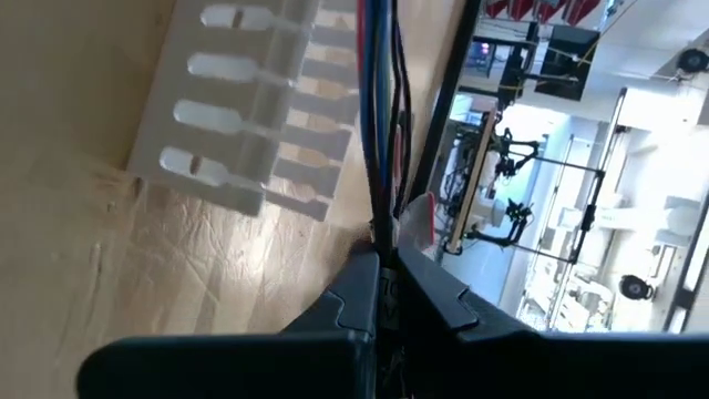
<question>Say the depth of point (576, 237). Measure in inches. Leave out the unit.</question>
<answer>125.0</answer>
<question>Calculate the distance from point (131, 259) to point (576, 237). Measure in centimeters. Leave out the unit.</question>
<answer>369.4</answer>
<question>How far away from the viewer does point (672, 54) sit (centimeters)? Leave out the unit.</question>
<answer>272.3</answer>
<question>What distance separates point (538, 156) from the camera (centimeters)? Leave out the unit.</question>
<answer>329.6</answer>
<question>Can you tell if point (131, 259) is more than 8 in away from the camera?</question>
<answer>no</answer>
